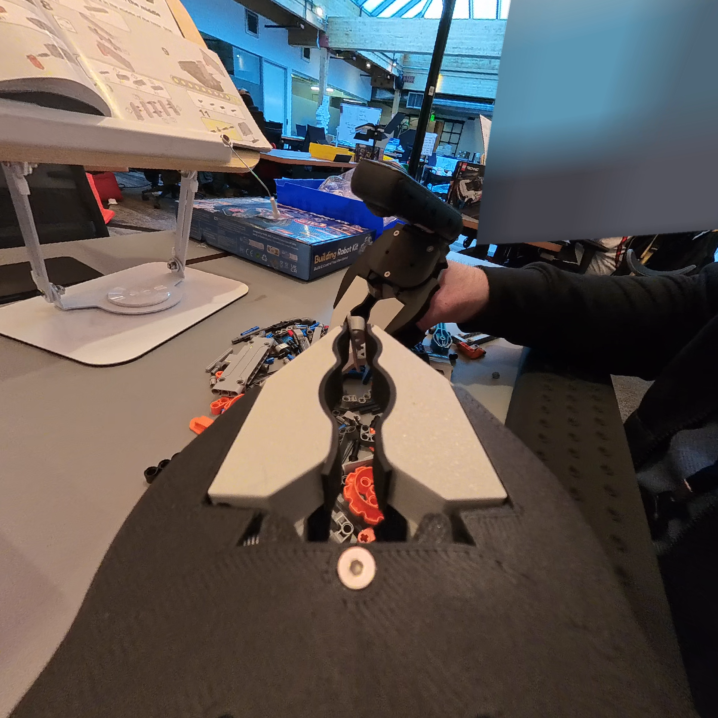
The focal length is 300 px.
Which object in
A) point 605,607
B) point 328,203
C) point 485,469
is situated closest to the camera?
point 605,607

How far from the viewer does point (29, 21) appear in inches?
7.91

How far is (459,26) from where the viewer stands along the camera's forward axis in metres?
4.983

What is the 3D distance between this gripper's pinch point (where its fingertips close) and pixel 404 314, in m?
0.117

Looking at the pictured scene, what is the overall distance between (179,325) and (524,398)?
374mm

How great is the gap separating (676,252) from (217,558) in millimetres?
2066

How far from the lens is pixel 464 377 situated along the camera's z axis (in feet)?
1.124

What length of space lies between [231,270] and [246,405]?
1.525 feet

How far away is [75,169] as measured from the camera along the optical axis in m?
1.046

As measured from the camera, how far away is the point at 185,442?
22.0 cm

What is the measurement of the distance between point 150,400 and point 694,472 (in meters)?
0.409

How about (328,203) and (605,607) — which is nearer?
(605,607)

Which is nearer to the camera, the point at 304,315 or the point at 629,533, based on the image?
the point at 629,533

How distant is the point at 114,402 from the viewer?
238mm

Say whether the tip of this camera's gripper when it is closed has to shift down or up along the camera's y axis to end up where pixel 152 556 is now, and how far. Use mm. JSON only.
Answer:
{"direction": "down", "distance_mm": 51}

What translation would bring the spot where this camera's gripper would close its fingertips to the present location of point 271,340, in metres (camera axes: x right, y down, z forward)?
(-0.092, -0.004, 0.165)

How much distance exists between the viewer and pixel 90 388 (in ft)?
0.806

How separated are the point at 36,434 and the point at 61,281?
0.892 ft

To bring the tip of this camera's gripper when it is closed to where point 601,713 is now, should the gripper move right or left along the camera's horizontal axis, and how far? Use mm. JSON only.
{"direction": "right", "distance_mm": 29}

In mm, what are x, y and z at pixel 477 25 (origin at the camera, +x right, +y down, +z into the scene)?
(1921, -5405, 4890)

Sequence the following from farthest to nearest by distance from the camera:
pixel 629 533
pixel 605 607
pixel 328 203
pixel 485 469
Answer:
pixel 328 203
pixel 629 533
pixel 485 469
pixel 605 607

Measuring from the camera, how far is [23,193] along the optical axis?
0.234 m

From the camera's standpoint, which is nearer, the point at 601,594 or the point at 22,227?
the point at 601,594

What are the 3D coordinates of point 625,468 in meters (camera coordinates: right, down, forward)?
(0.211, 0.086, 0.239)

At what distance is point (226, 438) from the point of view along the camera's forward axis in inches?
3.04

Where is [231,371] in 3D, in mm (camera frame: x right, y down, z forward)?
(-113, 11, 267)

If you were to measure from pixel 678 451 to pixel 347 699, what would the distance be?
32.4 cm
